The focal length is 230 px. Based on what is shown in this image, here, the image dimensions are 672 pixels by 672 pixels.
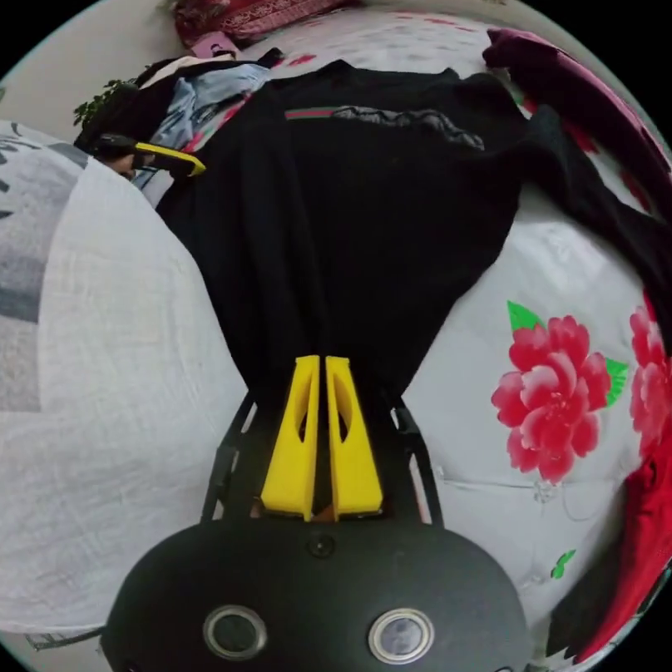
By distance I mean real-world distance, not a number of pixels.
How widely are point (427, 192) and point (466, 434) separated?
0.248 m

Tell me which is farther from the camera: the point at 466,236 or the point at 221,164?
the point at 221,164

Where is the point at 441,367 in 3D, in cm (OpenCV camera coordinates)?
(9.7, 2.6, 20.4)

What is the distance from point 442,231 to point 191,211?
388 millimetres

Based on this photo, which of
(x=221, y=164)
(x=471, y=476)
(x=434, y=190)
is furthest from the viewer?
(x=221, y=164)

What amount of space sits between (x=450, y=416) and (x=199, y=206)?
463mm

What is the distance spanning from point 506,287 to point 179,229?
482mm

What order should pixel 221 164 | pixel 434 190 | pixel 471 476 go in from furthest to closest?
pixel 221 164
pixel 434 190
pixel 471 476

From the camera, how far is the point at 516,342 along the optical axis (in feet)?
0.616

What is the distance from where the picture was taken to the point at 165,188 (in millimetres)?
427

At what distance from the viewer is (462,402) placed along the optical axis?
0.630 ft

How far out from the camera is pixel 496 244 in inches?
8.05

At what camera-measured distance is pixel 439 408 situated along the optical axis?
0.197 m

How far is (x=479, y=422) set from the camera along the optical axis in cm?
18.4

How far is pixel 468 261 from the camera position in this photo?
207 mm

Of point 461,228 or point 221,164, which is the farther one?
point 221,164

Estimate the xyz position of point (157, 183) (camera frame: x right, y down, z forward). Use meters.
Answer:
(-0.473, -0.447, 0.456)

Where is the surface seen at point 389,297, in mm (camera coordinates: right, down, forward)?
(52, -38, 225)

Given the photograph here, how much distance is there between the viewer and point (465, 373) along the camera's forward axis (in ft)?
0.644

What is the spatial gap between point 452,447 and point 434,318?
0.119m

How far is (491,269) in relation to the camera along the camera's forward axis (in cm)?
20.5

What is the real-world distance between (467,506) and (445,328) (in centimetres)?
17.3

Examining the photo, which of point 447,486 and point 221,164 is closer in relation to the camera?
point 447,486
